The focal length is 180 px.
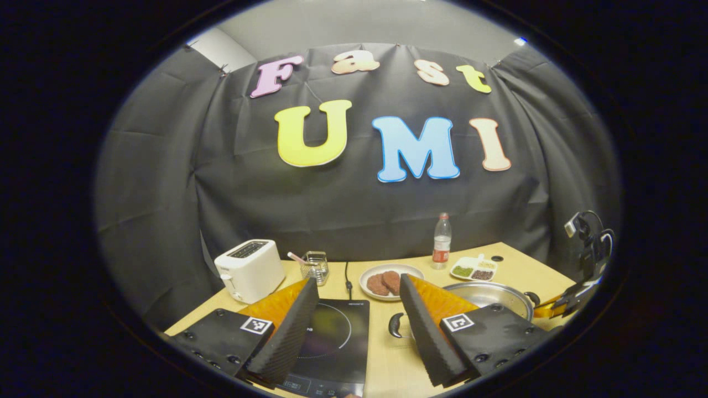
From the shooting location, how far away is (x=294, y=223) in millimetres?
734

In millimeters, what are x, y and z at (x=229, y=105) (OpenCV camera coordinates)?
(-728, -644, 694)

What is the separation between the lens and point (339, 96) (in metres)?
0.708

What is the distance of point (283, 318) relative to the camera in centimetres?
7.7

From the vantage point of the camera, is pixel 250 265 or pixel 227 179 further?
pixel 227 179

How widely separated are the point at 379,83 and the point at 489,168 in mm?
717

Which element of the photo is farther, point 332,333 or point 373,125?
point 373,125

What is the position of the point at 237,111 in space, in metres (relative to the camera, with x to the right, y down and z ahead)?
(-0.647, -0.565, 0.699)

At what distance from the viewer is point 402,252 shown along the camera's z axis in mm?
727

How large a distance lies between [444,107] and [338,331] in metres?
1.056

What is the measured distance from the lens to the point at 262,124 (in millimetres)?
706

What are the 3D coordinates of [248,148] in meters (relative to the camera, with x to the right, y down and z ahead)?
(-0.504, -0.287, 0.705)

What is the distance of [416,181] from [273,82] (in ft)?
3.255

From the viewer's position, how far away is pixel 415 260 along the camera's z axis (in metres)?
0.681

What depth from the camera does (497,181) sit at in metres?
0.648

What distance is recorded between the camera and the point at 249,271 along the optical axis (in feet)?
1.320

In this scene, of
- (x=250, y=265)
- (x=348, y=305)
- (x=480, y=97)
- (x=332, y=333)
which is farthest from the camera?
(x=480, y=97)

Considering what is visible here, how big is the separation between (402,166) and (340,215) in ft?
1.145

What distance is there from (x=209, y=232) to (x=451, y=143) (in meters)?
1.325

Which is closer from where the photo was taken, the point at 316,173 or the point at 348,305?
the point at 348,305

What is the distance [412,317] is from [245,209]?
83.7 cm

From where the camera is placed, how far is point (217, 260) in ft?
1.230

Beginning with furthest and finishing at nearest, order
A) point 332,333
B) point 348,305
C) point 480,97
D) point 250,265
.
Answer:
point 480,97 > point 250,265 > point 348,305 > point 332,333
